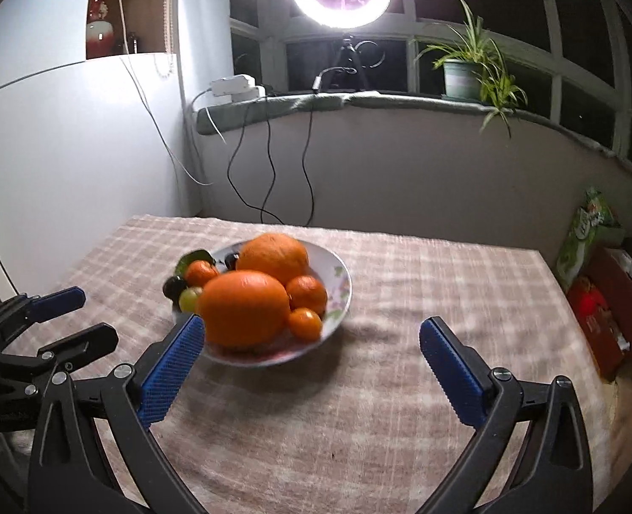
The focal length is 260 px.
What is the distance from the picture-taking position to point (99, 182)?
40.5 cm

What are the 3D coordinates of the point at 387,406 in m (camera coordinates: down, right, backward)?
(0.116, 0.055, -0.173)

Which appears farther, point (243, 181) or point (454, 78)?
point (243, 181)

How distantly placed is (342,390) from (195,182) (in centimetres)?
76.1

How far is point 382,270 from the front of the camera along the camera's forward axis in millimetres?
312

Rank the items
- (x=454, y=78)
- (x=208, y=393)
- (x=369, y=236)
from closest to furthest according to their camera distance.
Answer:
(x=208, y=393) → (x=369, y=236) → (x=454, y=78)

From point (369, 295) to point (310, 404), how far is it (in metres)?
0.136

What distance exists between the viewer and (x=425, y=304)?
25.9 centimetres

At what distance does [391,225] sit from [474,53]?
1.703 feet

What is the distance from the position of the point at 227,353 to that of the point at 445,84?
749 mm

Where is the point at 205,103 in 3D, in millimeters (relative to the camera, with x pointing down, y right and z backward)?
(-457, -332, -635)

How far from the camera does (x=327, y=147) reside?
586mm

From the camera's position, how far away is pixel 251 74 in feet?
3.462

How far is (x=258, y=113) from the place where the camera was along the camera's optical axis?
1.863 ft

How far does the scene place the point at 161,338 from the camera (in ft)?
0.759

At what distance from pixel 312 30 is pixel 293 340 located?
1419 millimetres

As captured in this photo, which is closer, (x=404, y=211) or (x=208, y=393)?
(x=208, y=393)

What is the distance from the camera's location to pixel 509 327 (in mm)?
214

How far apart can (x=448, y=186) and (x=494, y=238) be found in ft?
0.716

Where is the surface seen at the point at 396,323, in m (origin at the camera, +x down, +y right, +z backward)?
(0.066, 0.079, -0.243)

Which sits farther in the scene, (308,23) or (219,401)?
(308,23)

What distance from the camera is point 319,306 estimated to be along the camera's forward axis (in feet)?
0.725

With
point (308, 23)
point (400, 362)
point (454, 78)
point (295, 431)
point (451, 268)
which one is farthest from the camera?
point (308, 23)
